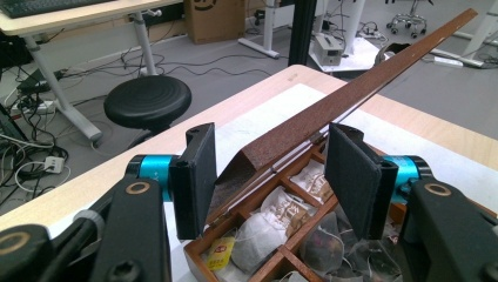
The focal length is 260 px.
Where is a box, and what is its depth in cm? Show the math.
Position in the image: (215, 20)
Edge pixels: (186, 21), (243, 21)
Size in pixels = 243 − 186 = 57 px
True size ≈ 54.8 cm
Depth = focal length × true size / size in pixels = 260 × 54.8 / 57 = 250.0 cm
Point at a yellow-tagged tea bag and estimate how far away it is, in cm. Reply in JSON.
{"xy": [220, 250], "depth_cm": 23.5}
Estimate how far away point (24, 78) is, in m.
1.91
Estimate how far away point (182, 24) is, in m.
2.53
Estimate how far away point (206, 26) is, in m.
2.35
